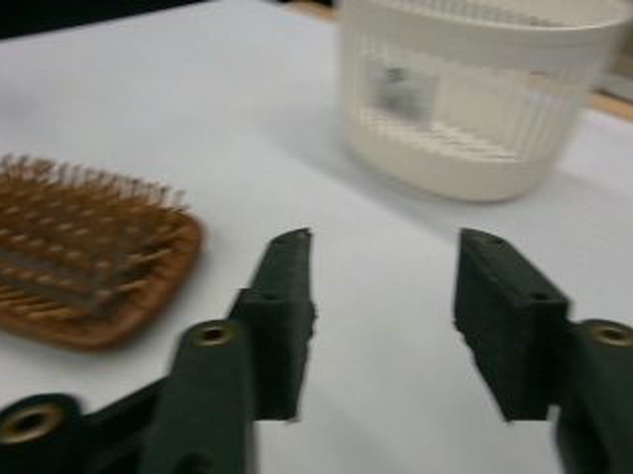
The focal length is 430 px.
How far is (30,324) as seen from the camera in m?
0.17

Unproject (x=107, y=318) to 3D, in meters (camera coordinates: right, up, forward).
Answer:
(-0.081, -0.032, 0.173)

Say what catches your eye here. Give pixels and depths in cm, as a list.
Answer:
- brush [56,257]: 18.6 cm
- basket [463,109]: 20.7 cm

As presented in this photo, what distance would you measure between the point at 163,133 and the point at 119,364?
0.18m

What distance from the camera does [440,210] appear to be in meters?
0.24

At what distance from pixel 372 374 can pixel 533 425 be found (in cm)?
6.1

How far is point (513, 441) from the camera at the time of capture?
0.15 metres

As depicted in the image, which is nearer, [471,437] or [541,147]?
[471,437]

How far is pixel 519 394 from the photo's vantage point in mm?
74

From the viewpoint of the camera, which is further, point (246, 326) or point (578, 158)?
point (578, 158)

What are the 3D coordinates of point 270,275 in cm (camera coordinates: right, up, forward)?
(-0.9, -0.8, 8.5)

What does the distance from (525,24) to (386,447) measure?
26.3cm

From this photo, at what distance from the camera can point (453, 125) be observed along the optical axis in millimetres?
213

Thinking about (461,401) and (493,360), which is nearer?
(493,360)

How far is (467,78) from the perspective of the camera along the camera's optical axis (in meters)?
0.20

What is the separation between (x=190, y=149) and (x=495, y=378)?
10.10 inches

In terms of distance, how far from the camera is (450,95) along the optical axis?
0.20m

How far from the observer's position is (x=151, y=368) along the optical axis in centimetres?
17.1
